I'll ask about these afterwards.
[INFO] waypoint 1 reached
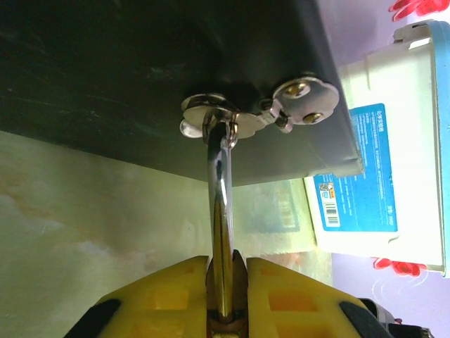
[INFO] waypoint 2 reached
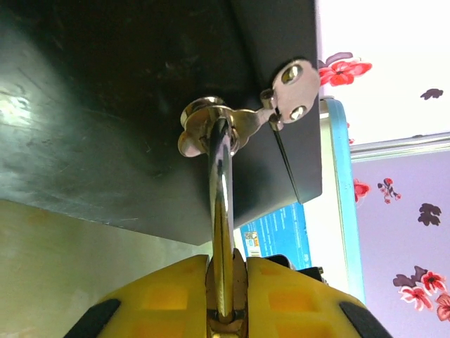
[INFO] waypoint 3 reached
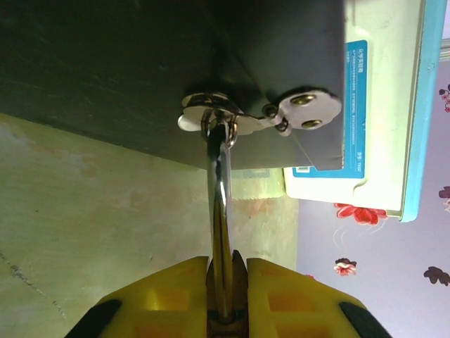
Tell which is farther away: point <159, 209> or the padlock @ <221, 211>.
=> point <159, 209>
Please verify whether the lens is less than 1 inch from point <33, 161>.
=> no
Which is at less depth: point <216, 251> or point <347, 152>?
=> point <216, 251>
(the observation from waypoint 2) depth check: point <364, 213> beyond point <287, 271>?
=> yes
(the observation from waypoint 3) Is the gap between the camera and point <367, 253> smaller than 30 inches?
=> yes
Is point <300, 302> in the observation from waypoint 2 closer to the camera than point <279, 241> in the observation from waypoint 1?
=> yes
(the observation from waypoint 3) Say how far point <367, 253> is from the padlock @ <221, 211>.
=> approx. 24.6 inches
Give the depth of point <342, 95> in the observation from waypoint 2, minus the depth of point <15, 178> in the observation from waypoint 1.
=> 20.7 inches
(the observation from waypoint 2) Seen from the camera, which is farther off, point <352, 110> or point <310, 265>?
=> point <352, 110>
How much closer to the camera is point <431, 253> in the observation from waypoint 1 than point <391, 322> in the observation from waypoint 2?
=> 8.2 inches
